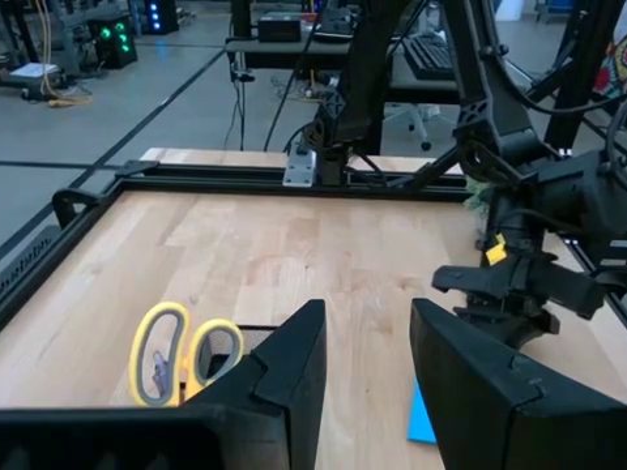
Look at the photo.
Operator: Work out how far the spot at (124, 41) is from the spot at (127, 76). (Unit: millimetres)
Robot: Around 614 millimetres
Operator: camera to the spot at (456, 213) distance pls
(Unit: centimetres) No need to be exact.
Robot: Around 69 centimetres
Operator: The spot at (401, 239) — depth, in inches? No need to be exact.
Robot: Around 25 inches
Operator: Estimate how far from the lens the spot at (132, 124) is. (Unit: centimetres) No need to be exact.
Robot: Around 335 centimetres
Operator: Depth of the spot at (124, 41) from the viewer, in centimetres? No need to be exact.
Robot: Around 471 centimetres
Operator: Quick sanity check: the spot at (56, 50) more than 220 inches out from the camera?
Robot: No
